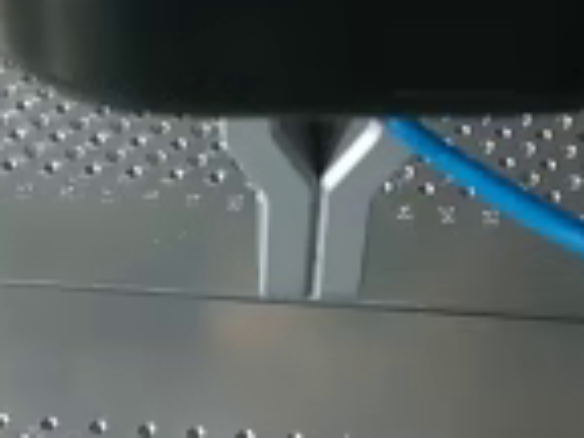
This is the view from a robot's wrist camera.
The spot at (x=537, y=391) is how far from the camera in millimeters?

523 mm

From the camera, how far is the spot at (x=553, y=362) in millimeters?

532 mm

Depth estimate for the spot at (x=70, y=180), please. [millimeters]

580 mm

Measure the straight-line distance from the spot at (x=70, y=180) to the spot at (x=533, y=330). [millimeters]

223 mm

